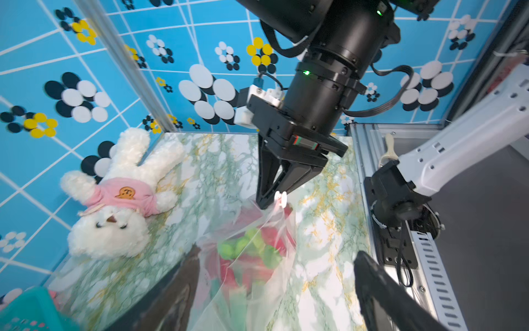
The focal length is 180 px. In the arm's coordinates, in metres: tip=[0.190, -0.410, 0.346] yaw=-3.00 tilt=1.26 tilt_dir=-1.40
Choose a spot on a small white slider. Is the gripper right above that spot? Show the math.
Small white slider: at (280, 199)
Spot straight below the gripper: (295, 327)
Gap right in the picture ≈ 0.002 m
Gap up in the picture ≈ 0.077 m
Picture right, in the arm's axes = (cos(yaw), sin(yaw)) = (cos(-3.00), sin(-3.00)) = (-0.990, -0.141)
Picture up, in the arm's axes = (-sin(yaw), cos(yaw)) = (0.141, -0.990)
Move = gap right × picture right + gap up × picture up = 0.002 × (-0.990, -0.141) + 0.077 × (0.141, -0.990) = (0.009, -0.077) m
New position = tip + move = (0.190, -0.410) + (0.009, -0.077) = (0.199, -0.487) m
Length of the move = √(0.009² + (-0.077)²) = 0.078 m
Lined up (within 0.02 m)? 0.078 ≥ 0.02, so no
